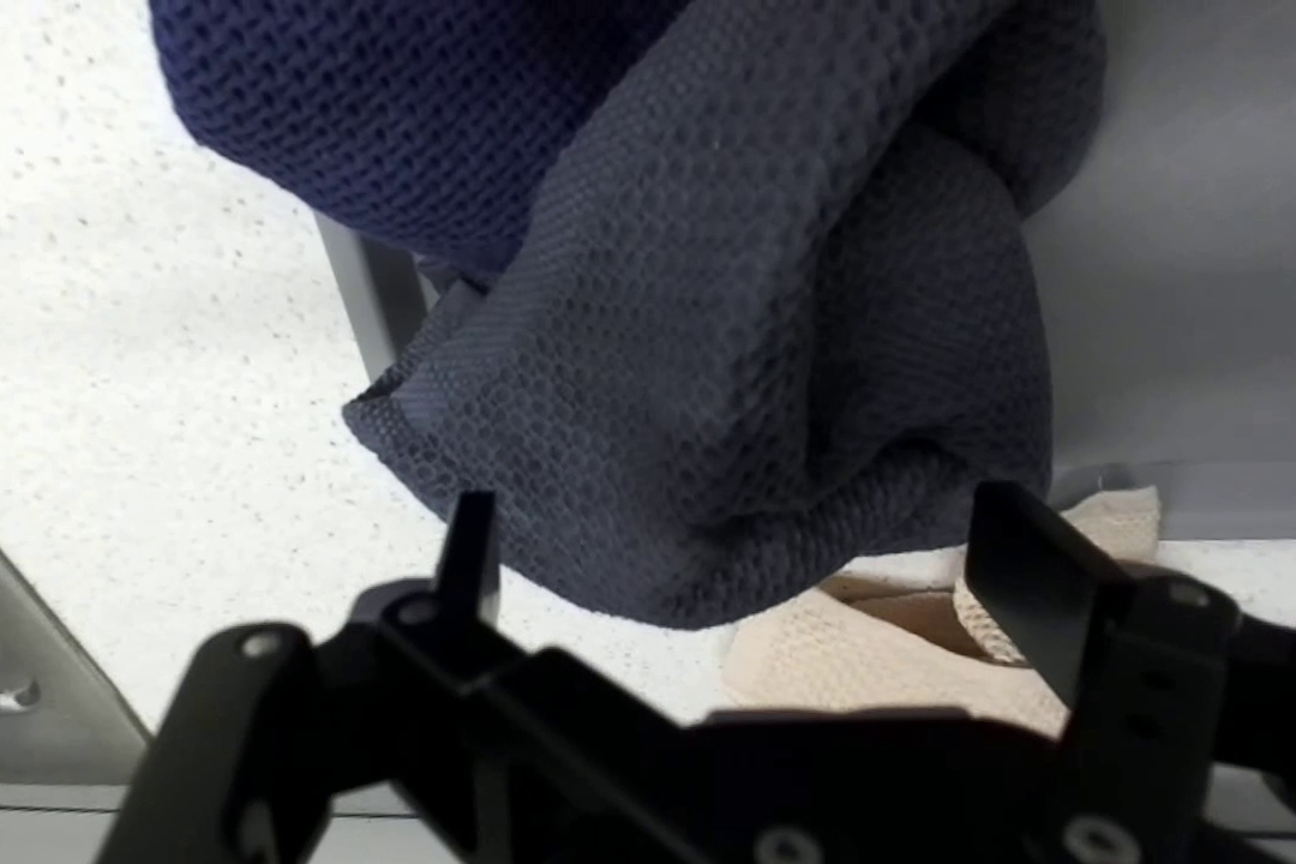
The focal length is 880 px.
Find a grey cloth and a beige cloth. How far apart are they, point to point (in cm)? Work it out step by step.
Grey cloth: at (735, 385), depth ~ 16.2 cm
Beige cloth: at (879, 649), depth ~ 32.1 cm
Difference in the image plane ~ 12.2 cm
Depth difference = 32.1 - 16.2 = 15.9 cm
Straight-line distance = sqrt(difference in the image plane**2 + depth difference**2) = sqrt(12.2**2 + 15.9**2) = 20.0 cm
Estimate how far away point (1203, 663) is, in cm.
9.1
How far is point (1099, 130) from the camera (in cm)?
22.4
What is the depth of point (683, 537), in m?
0.18
